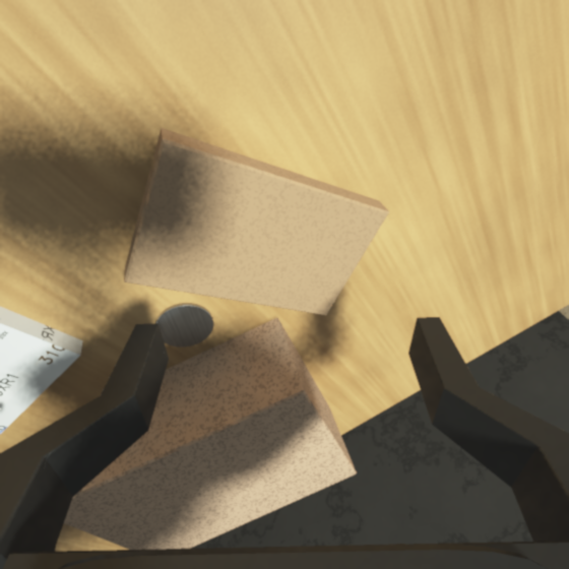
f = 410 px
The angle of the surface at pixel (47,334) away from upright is 0°.
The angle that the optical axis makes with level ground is 48°.
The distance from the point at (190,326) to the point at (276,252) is 5.3 cm.
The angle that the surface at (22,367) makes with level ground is 0°.
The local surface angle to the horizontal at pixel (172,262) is 0°.
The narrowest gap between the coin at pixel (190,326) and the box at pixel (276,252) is 1.2 cm.
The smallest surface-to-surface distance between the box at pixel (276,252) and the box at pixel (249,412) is 1.3 cm.
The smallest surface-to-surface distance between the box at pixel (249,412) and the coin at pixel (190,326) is 0.7 cm.
